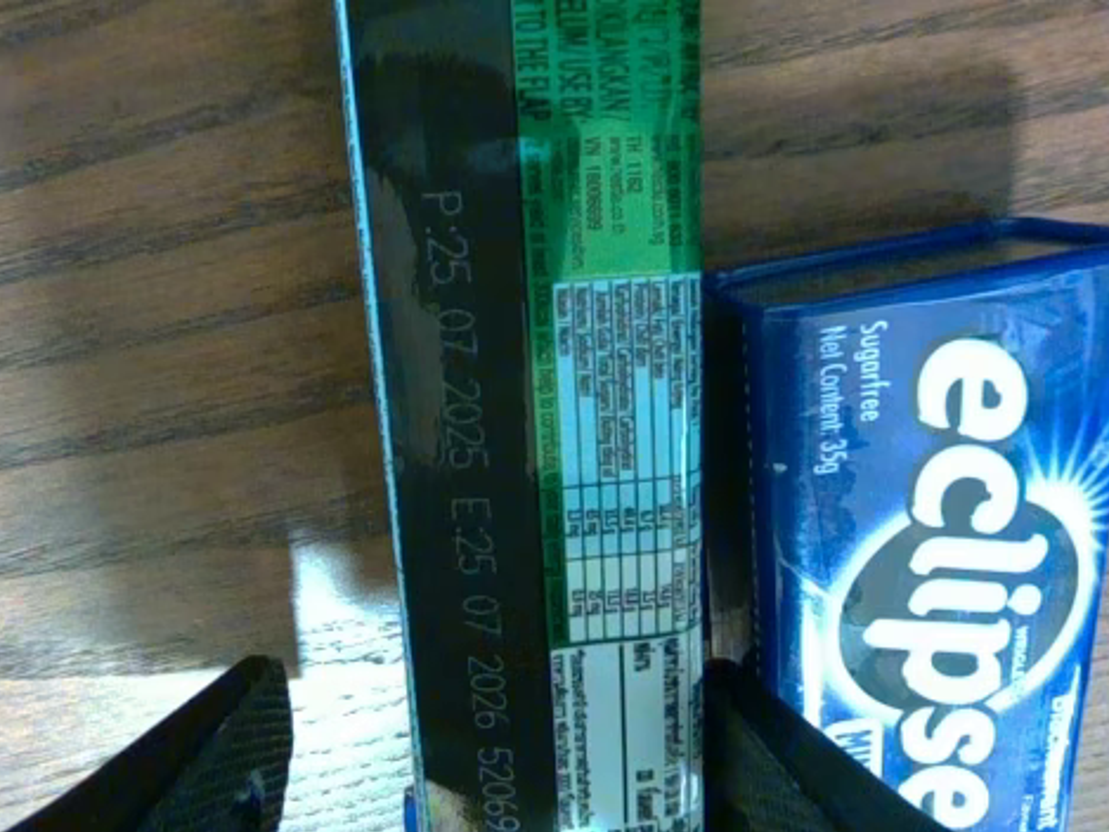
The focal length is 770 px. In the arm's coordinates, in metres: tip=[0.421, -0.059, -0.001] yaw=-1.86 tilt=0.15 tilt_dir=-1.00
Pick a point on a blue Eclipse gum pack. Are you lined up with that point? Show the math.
Blue Eclipse gum pack: at (937, 343)
Where the gripper would land: (475, 698)
Error right in the image ≈ 0.040 m
Error up in the image ≈ 0.048 m
Image right, in the arm's axes = (cos(yaw), sin(yaw)) = (cos(-1.86), sin(-1.86)) = (-0.285, -0.958)
Image up, in the arm's axes = (-sin(yaw), cos(yaw)) = (0.958, -0.285)
Move = error right × image right + error up × image up = 0.040 × (-0.285, -0.958) + 0.048 × (0.958, -0.285) = (0.035, -0.052) m
Goal = tip + move = (0.421, -0.059) + (0.035, -0.052) = (0.456, -0.111) m
Length of the move = √(0.035² + (-0.052)²) = 0.063 m
Lined up (within 0.02 m)? 0.063 ≥ 0.02, so no
